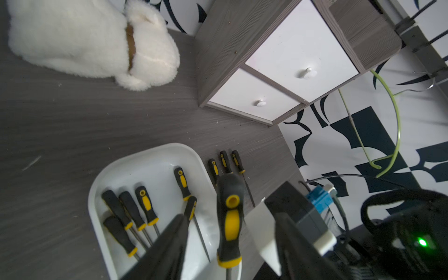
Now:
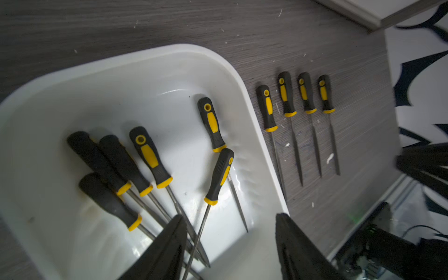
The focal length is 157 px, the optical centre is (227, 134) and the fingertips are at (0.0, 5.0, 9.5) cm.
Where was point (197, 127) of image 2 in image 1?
[174, 185]
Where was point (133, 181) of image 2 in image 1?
[134, 220]
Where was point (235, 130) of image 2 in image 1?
[196, 185]
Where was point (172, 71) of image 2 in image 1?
[163, 154]
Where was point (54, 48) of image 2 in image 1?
[98, 147]
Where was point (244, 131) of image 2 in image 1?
[201, 182]
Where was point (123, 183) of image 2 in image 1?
[128, 222]
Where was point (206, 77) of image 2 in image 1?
[179, 157]
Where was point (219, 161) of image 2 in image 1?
[188, 205]
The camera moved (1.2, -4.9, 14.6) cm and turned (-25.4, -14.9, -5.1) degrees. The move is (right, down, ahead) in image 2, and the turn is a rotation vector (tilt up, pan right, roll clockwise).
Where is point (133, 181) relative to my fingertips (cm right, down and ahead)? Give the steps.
In image 1: (134, 220)
Lens distortion: small
Corrected for the turn = (134, 220) rotated by (25.4, 14.9, 5.1) degrees = (187, 134)
Shift in x = 187 - 133 = 54 px
Pixels from centre = 187 - 227 = -40 px
Depth = (focal length * move right - pixels from centre * move ahead) / shift = (157 * 1.2 - (-40) * 14.6) / 54 = (188.4 - (-584)) / 54 = 772.4 / 54 = 14.3 cm
Right of the camera ≈ -8.7 cm
Down from the camera ≈ 4.0 cm
From the fingertips = (right, down, depth) - fingertips = (-8.7, 4.0, 14.3) - (0.0, 5.0, 9.5) = (-8.7, -1.0, 4.8) cm
Between the fingers? no
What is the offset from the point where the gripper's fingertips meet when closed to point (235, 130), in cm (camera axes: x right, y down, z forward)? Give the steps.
In image 1: (196, 185)
Lens distortion: small, but non-square pixels can throw off triangulation
Depth by eye ≈ 16.7 cm
Right of the camera = (x - centre x) * depth / focal length = (235 - 227) * 16.7 / 157 = 0.9 cm
Down from the camera = (y - centre y) * depth / focal length = (130 - 134) * 16.7 / 157 = -0.4 cm
From the fingertips = (right, down, depth) - fingertips = (0.9, -0.4, 16.7) - (0.0, 5.0, 9.5) = (0.9, -5.4, 7.2) cm
Between the fingers? no
